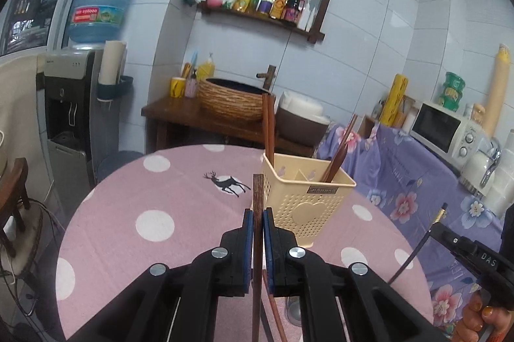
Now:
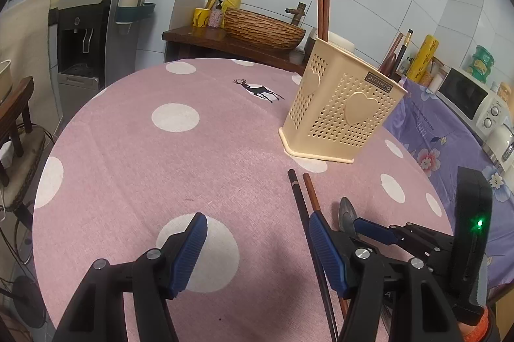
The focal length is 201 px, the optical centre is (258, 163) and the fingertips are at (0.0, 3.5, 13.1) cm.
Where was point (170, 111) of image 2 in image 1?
[149, 219]
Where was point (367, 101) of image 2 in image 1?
[313, 206]
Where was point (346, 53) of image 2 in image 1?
[285, 180]
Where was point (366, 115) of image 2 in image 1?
[315, 215]
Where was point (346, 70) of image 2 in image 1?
[287, 192]
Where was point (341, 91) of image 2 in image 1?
[285, 206]
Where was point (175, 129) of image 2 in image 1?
[155, 238]
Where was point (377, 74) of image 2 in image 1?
[319, 185]
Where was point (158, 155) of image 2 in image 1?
[144, 263]
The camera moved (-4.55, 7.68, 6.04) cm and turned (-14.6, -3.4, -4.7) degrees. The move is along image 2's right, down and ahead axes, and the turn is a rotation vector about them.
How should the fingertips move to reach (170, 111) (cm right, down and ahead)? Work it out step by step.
In image 1: (149, 219)
Lens distortion: too large to triangulate
Estimated depth ~ 26.1 cm
Right of the camera ~ -12.6 cm
Down from the camera ~ -7.4 cm
From the fingertips = (right, down, depth) - fingertips = (-12.6, -7.4, 26.1) - (0.0, 3.5, 13.1) = (-12.6, -10.9, 13.0) cm
Would the fingertips close on that exact spot? no
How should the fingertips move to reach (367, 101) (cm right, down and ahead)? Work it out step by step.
In image 1: (313, 206)
Lens distortion: too large to triangulate
Estimated depth ~ 22.0 cm
Right of the camera ~ 13.9 cm
Down from the camera ~ -7.9 cm
From the fingertips = (right, down, depth) - fingertips = (13.9, -7.9, 22.0) - (0.0, 3.5, 13.1) = (13.9, -11.4, 8.9) cm
Would the fingertips close on that exact spot? no
